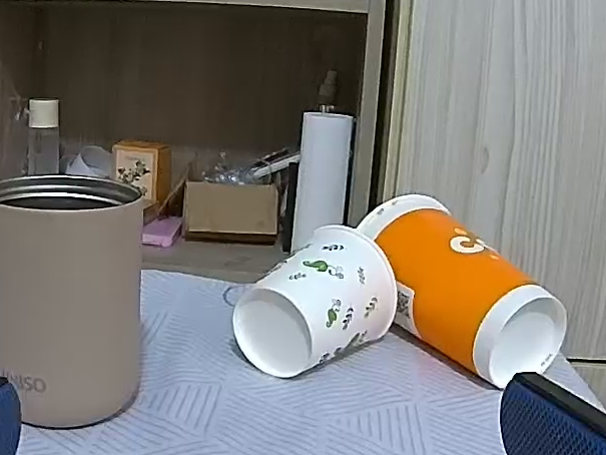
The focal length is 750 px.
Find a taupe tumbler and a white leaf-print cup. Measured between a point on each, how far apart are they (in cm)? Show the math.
Taupe tumbler: at (58, 286), depth: about 30.4 cm
White leaf-print cup: at (319, 301), depth: about 39.1 cm
Difference across the image: about 11.6 cm
Depth difference = 39.1 - 30.4 = 8.7 cm
Distance = sqrt(difference across the image^2 + depth difference^2) = sqrt(11.6^2 + 8.7^2) = 14.5 cm
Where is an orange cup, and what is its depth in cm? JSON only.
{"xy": [459, 291], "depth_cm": 41.4}
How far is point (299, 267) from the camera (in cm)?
40.9
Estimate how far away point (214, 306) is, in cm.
49.8
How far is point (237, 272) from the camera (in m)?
0.863
